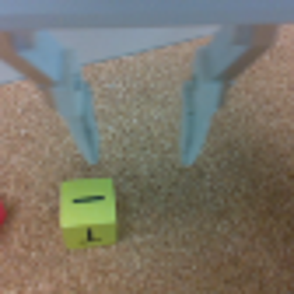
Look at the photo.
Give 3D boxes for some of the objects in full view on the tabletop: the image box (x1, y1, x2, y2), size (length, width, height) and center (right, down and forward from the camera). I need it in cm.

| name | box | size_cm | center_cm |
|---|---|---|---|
| yellow-green cube | [60, 178, 116, 248] | [3.6, 3.4, 3.6] | [-3.9, 4.7, 25.3] |

